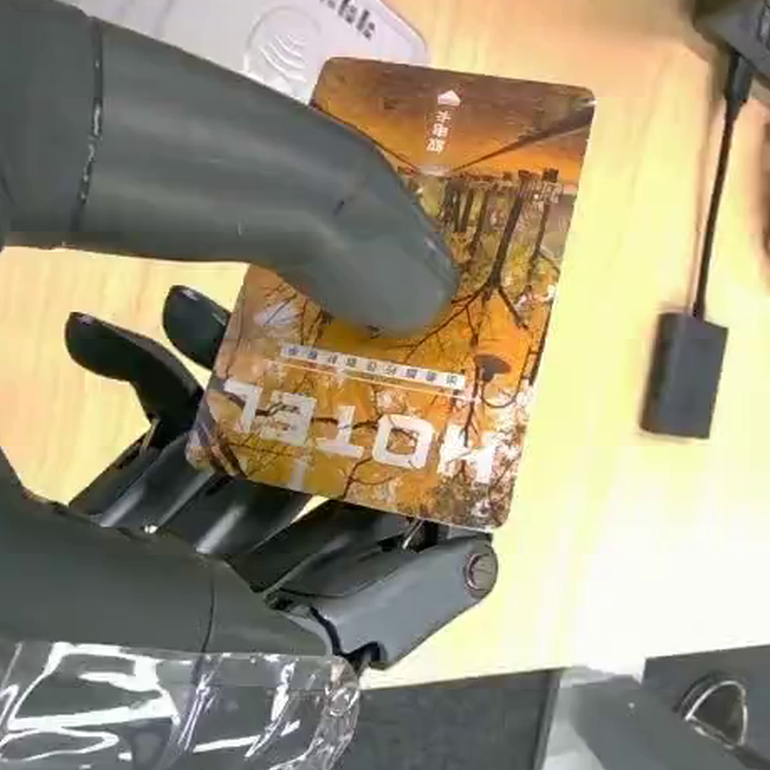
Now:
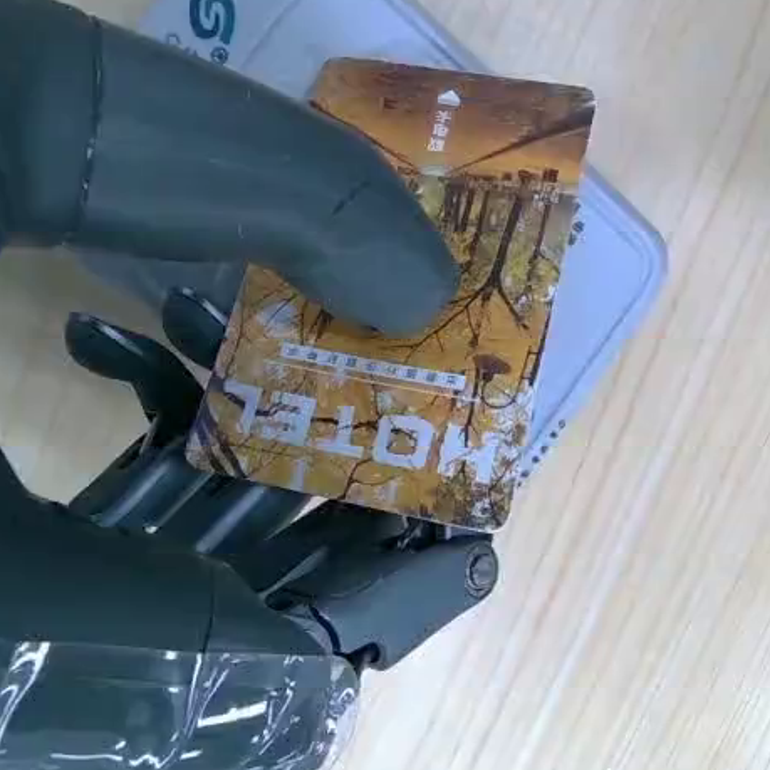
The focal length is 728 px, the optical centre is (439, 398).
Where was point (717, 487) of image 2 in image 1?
hidden
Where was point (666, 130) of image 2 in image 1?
out of view
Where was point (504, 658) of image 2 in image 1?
hidden
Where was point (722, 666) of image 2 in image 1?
hidden
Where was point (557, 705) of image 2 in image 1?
hidden
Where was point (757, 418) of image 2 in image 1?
hidden
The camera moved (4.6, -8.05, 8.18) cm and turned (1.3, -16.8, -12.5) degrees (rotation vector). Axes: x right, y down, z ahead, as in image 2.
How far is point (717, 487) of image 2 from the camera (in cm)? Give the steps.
In image 1: hidden, so can't triangulate
Depth ≈ 23.4 cm
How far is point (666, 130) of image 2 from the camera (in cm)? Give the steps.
In image 1: out of view, so can't triangulate
Depth ≈ 20.2 cm
